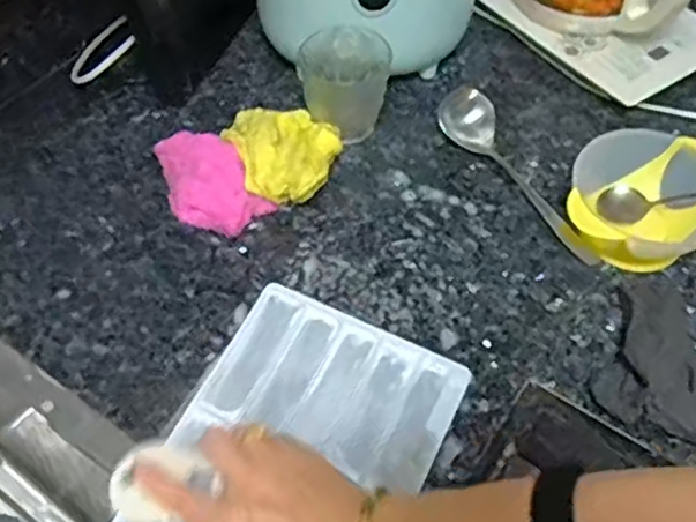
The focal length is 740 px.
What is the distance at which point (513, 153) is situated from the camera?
691mm

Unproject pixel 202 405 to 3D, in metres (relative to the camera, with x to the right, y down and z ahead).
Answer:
(-0.101, 0.101, 0.512)

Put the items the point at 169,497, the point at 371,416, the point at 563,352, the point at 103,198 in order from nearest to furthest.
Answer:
the point at 169,497 < the point at 371,416 < the point at 563,352 < the point at 103,198

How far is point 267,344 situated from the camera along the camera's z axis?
1.771ft

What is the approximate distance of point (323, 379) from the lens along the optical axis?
527 millimetres

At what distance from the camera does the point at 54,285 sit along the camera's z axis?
1.941 ft

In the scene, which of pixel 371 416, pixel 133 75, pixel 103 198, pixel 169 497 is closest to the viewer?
pixel 169 497

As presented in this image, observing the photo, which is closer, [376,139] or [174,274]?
[174,274]

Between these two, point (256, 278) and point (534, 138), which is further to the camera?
point (534, 138)

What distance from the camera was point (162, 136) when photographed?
2.273 ft

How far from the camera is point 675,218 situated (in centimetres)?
62.7

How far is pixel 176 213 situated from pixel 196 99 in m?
0.15

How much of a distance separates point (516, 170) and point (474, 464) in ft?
0.95

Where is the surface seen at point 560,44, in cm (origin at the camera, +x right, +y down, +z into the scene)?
(21.6, -22.0, 74.8)

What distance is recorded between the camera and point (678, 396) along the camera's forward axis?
53.1 centimetres

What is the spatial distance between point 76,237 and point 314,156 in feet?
0.69

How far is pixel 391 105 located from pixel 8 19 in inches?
14.58

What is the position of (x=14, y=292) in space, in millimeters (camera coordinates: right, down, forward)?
(-265, 25, 585)

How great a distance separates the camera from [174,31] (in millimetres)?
656

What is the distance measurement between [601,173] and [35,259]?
48.4 centimetres

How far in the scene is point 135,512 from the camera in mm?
456

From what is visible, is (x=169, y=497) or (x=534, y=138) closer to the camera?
(x=169, y=497)

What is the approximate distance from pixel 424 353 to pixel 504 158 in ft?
0.77
